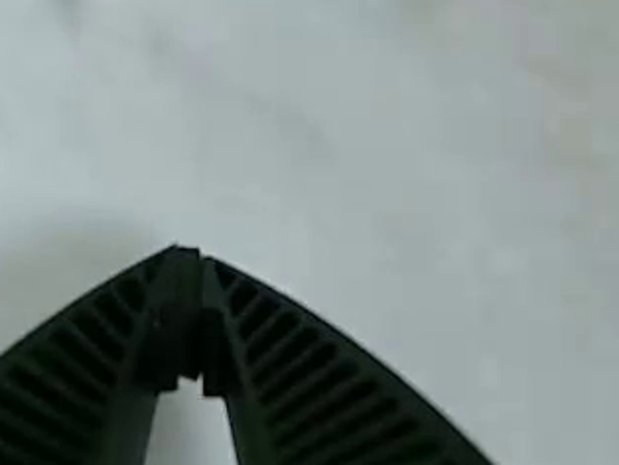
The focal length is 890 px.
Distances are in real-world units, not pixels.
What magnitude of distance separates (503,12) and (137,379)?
0.254 ft

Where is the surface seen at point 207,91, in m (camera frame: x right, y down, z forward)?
(-0.016, -0.022, 0.136)

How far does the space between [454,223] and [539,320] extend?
0.018 meters

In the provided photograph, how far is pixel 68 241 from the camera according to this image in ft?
0.447

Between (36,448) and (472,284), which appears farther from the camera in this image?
(472,284)

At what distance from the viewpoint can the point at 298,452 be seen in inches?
3.64

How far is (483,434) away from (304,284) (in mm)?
33

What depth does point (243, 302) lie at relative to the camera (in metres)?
0.120

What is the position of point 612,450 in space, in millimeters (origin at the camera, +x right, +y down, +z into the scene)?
(43, 31, 135)

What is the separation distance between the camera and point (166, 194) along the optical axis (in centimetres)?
13.6

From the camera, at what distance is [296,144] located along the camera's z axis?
136 mm

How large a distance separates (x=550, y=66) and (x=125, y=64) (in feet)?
0.214

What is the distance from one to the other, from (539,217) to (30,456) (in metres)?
0.080

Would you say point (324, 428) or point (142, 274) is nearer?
point (324, 428)

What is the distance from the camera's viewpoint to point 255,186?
5.34 inches

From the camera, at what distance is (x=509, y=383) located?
0.135 metres

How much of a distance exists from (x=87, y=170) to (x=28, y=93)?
0.016 m

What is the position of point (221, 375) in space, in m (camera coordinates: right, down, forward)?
(-0.011, 0.018, 0.113)

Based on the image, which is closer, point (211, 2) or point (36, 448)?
point (36, 448)

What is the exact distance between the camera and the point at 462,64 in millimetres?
136

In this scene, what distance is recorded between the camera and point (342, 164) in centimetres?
13.6
